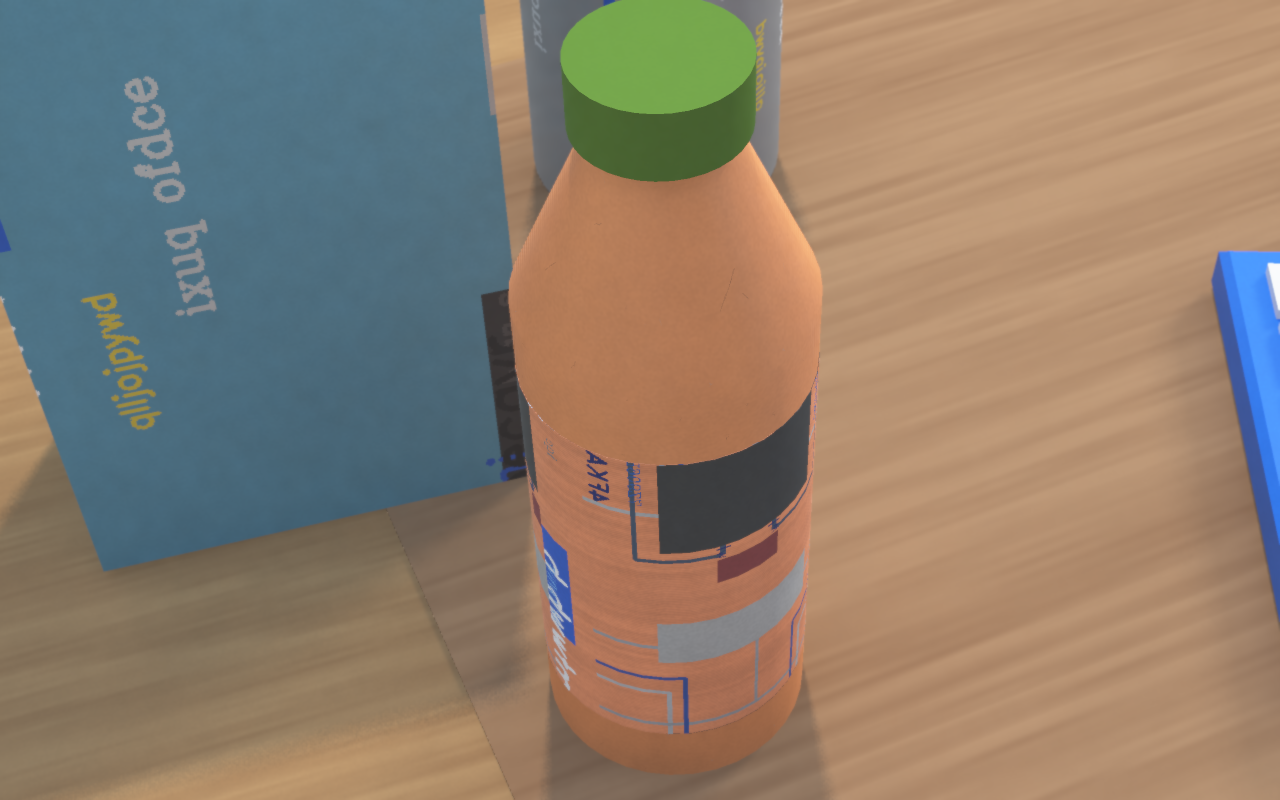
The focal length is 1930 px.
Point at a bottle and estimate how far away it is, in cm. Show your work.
Position in the image: (668, 397)
Edge pixels: (517, 387), (817, 387)
Span in the image = 817 - 517 = 300 px
True span: about 5.2 cm
Distance = focal length * true span / span in the image = 1930 * 5.2 / 300 = 33.5 cm
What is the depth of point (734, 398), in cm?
31.5
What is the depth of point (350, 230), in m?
0.382
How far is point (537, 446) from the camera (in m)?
0.340
